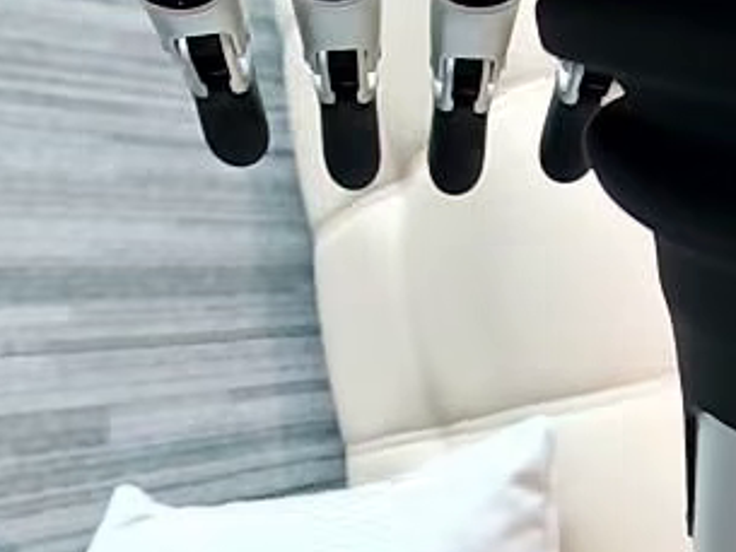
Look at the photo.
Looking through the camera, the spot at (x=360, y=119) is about nineteen centimetres away.
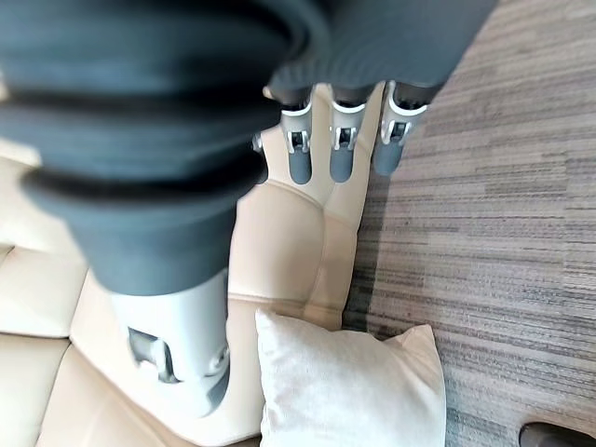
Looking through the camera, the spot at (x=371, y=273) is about seventy centimetres away.
